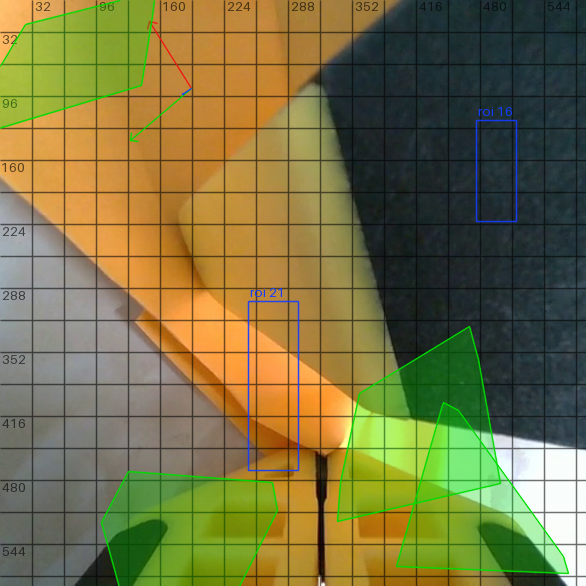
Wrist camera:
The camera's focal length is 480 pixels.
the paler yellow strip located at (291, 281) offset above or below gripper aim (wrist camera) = 2.0 in up
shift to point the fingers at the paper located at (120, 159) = 1.2 in to the left, then 2.3 in up
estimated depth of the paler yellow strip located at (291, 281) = 2.1 in
